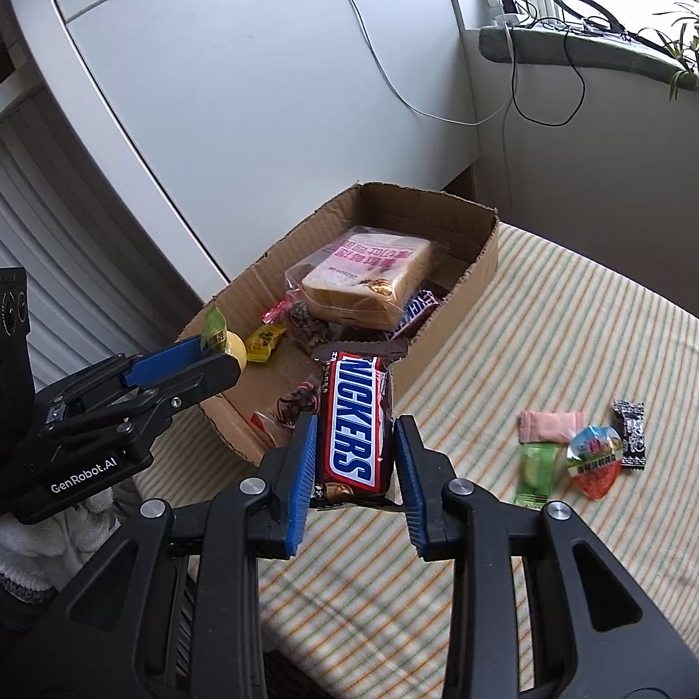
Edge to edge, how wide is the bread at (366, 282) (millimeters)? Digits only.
83
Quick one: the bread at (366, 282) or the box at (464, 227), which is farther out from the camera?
box
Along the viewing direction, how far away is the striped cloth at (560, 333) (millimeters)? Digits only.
228
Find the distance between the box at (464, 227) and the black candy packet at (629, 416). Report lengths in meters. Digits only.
0.209
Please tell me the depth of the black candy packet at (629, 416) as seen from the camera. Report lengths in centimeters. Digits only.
16.8
